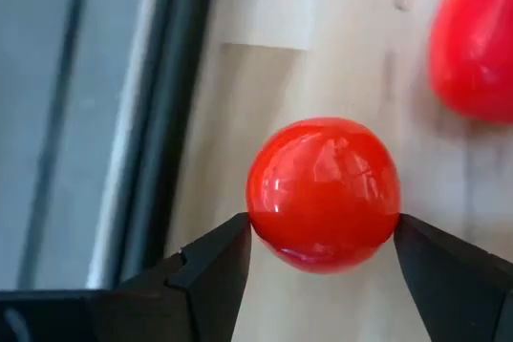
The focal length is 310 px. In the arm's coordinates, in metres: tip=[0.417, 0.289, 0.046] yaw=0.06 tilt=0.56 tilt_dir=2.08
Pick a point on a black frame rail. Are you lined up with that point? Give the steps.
Black frame rail: at (164, 112)
Going straight down, the gripper lands at: (324, 227)
Error right in the picture ~ -0.076 m
Error up in the picture ~ 0.053 m
Picture right, in the arm's axes = (cos(yaw), sin(yaw)) = (cos(0.06), sin(0.06)) = (0.998, 0.060)
Picture up, in the arm's axes = (-sin(yaw), cos(yaw)) = (-0.060, 0.998)
Move = error right * picture right + error up * picture up = -0.076 * (0.998, 0.060) + 0.053 * (-0.060, 0.998) = (-0.079, 0.048) m
New position = tip + move = (0.417, 0.289) + (-0.079, 0.048) = (0.338, 0.337) m
Length of the move = sqrt((-0.079)**2 + 0.048**2) = 0.092 m
Lined up (within 0.02 m)? 0.092 >= 0.02, so no
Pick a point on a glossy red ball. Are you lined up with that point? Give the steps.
Glossy red ball: at (321, 189)
Going straight down, the gripper lands at: (324, 227)
Error right in the picture ~ 0.003 m
Error up in the picture ~ 0.012 m
Picture right, in the arm's axes = (cos(yaw), sin(yaw)) = (cos(0.06), sin(0.06)) = (0.998, 0.060)
Picture up, in the arm's axes = (-sin(yaw), cos(yaw)) = (-0.060, 0.998)
Move = error right * picture right + error up * picture up = 0.003 * (0.998, 0.060) + 0.012 * (-0.060, 0.998) = (0.002, 0.012) m
New position = tip + move = (0.417, 0.289) + (0.002, 0.012) = (0.419, 0.301) m
Length of the move = sqrt(0.002**2 + 0.012**2) = 0.012 m
Lined up (within 0.02 m)? 0.012 < 0.02, so yes
